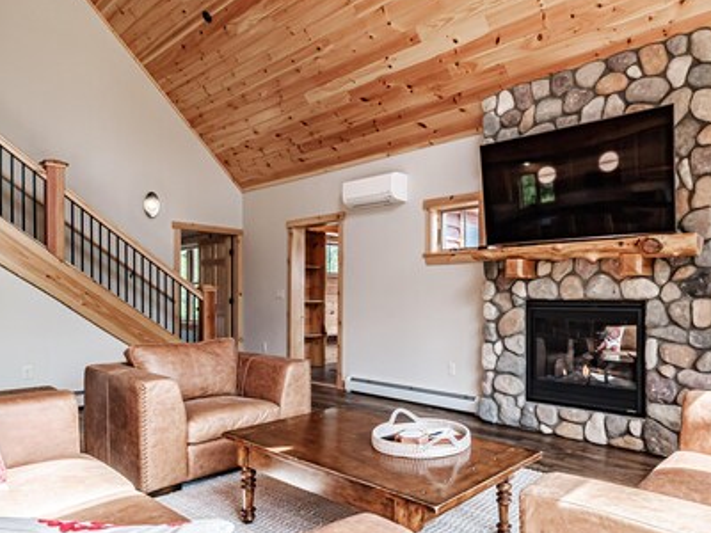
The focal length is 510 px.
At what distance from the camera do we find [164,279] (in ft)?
21.8

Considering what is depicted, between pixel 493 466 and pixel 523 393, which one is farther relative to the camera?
pixel 523 393

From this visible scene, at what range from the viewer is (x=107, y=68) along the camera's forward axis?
21.6ft

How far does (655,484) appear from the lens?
5.11ft

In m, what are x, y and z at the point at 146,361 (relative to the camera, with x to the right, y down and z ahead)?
(-1.26, 0.60, 3.32)

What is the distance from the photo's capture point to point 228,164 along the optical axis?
7.30 metres

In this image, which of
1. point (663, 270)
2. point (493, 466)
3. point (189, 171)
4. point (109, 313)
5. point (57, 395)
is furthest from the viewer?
point (189, 171)

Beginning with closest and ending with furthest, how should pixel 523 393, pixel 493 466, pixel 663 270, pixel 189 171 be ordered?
pixel 493 466 < pixel 663 270 < pixel 523 393 < pixel 189 171

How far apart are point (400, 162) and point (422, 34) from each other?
56.8 inches

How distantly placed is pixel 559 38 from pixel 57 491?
3.85 metres

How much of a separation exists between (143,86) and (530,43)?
4936 mm

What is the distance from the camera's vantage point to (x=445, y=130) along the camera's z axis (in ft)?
15.8

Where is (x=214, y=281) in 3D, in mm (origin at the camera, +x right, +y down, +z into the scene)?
(-2057, 256, 8033)

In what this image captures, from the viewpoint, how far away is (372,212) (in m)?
5.62

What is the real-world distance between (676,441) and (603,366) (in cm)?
71

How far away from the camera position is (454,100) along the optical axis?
4.51m

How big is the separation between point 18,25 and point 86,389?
4703 millimetres

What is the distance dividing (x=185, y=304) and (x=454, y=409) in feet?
12.3

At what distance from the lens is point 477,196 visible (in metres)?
4.58

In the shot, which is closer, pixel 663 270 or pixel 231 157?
pixel 663 270

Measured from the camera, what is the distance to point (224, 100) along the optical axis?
6.20 metres

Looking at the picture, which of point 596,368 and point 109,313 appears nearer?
point 596,368

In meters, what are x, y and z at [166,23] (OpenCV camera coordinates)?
(-1.89, -2.48, 5.78)
